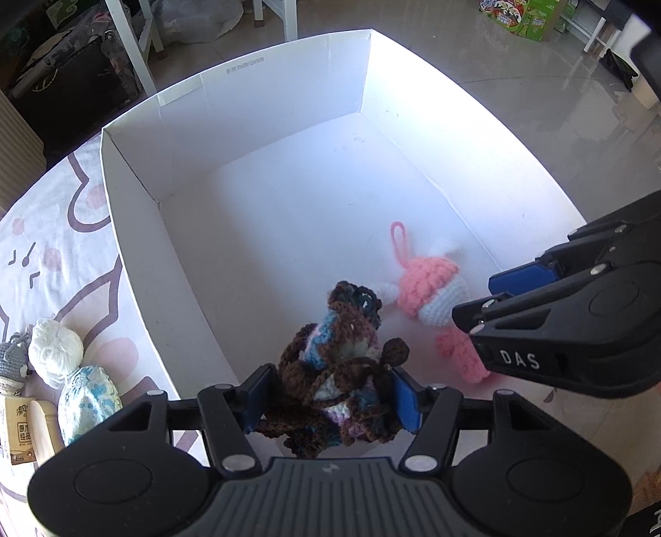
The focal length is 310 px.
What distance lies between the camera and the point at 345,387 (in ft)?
0.382

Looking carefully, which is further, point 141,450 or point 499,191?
point 499,191

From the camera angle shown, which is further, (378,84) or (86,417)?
(378,84)

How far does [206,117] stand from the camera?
0.220m

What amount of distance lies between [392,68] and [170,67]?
2.589ft

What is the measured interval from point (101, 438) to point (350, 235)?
0.792 ft

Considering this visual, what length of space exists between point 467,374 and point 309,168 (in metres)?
0.238

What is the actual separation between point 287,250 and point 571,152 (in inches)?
34.23

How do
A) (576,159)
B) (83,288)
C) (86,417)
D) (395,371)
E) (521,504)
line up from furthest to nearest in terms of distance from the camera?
(576,159)
(83,288)
(86,417)
(395,371)
(521,504)

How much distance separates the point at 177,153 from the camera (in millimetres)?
232

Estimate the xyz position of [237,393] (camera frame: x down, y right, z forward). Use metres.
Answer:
(0.032, -0.032, 0.100)

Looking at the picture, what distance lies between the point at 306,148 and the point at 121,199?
0.198 meters

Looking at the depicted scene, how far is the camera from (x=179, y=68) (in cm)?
60.8

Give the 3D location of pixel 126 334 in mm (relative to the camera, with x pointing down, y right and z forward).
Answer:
(29, -184, 236)

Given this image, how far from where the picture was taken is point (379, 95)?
27.3 centimetres

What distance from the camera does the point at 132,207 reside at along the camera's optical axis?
180mm

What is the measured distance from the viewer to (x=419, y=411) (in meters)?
0.095

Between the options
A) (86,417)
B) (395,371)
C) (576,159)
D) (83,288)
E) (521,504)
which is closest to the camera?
(521,504)

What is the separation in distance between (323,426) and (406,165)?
0.899 feet

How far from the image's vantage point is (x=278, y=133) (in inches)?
11.31

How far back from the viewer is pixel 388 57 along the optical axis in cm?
22.4

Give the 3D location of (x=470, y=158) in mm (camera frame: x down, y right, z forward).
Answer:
(-127, 125, 233)

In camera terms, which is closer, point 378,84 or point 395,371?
point 395,371
